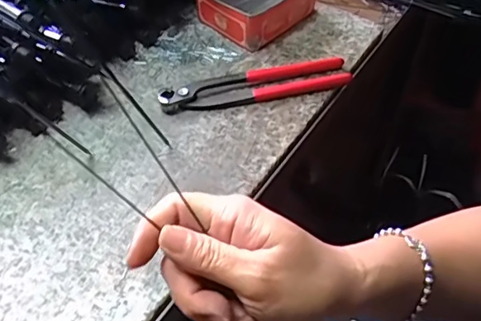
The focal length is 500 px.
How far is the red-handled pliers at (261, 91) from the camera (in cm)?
51.6
